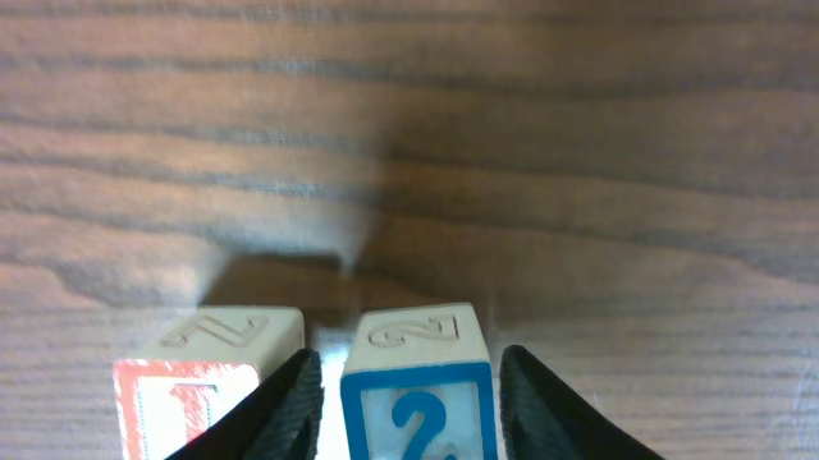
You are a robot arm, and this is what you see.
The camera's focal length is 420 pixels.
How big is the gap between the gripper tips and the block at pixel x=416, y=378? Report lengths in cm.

Approx. 2 centimeters

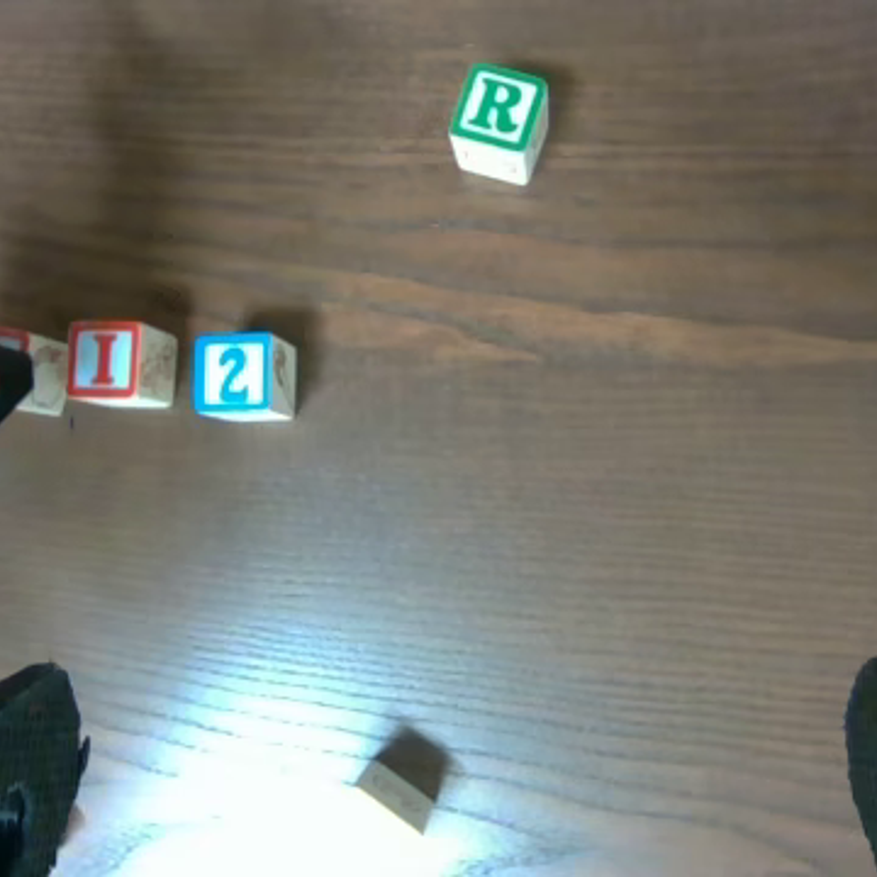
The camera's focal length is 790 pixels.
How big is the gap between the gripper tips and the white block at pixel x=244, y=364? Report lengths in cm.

Approx. 22 centimeters

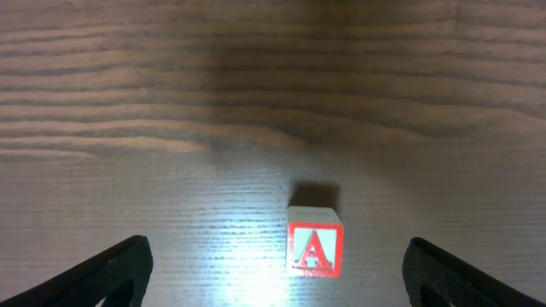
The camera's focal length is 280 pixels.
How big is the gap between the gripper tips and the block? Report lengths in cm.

Approx. 6 centimeters

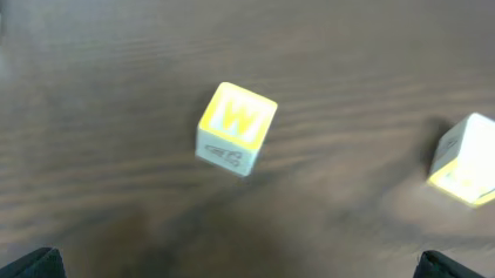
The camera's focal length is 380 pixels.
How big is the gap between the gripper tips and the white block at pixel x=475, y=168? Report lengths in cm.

Approx. 15 centimeters

